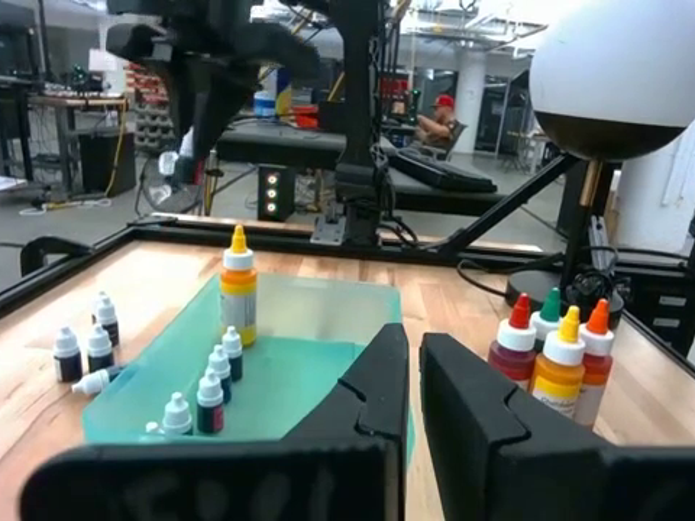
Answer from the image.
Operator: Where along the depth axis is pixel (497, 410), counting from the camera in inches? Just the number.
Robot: 2.6
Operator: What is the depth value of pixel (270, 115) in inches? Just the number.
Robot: 85.0
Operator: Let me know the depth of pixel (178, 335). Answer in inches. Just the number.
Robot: 16.0
